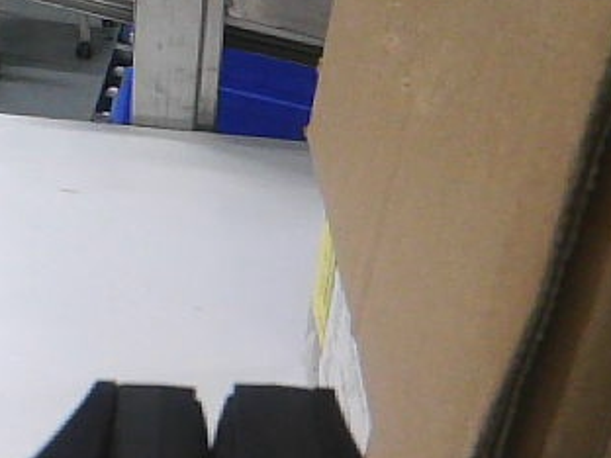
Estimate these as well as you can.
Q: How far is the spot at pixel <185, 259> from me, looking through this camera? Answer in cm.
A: Estimated at 51.9 cm.
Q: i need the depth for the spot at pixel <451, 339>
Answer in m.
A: Roughly 0.177 m.
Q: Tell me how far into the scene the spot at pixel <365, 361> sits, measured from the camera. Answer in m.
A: 0.248 m or so.
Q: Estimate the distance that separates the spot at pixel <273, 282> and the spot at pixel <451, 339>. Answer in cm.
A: Looks like 33.4 cm.
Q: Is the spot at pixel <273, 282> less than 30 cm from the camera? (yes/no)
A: no
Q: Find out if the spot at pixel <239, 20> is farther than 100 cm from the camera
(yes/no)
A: no
